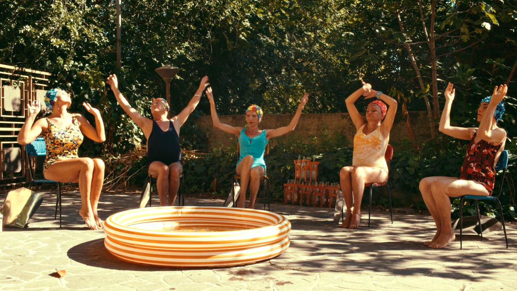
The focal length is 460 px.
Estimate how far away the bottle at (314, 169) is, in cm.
758.2
